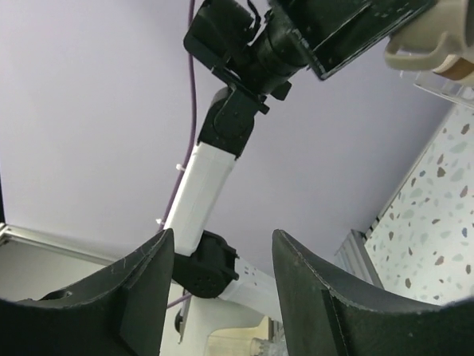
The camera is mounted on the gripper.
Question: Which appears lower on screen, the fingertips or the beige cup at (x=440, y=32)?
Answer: the fingertips

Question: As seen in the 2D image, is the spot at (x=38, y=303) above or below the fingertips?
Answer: below

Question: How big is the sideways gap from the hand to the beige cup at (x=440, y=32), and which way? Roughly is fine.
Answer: right by 0.14 metres

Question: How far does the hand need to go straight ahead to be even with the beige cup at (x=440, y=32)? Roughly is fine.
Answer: 0.12 metres

